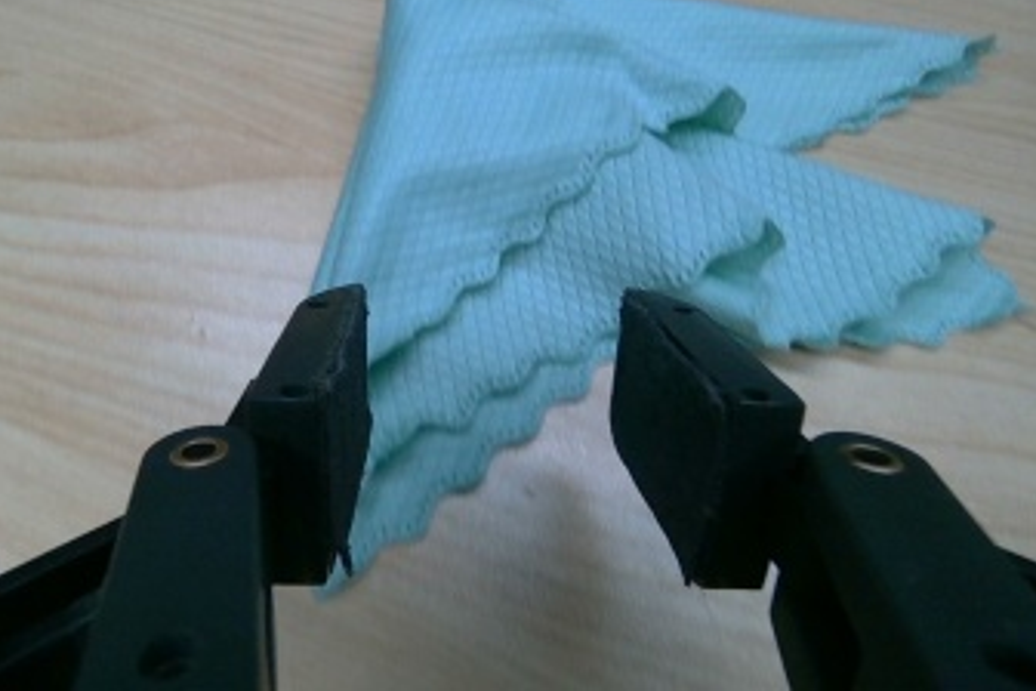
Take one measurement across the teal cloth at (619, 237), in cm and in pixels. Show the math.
Real size: about 13.3 cm
Edge pixels: (320, 270), (939, 202)
Size in the image = sqrt((939 - 320)^2 + (270 - 202)^2) = 623 px
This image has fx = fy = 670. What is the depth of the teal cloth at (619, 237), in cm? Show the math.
Depth = focal length * real size / size in the image = 670 * 13.3 / 623 = 14.3 cm
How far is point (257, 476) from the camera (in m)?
0.07
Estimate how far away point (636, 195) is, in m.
0.13
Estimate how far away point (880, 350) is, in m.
0.14
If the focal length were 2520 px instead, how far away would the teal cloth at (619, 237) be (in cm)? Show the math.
Depth = focal length * real size / size in the image = 2520 * 13.3 / 623 = 53.8 cm
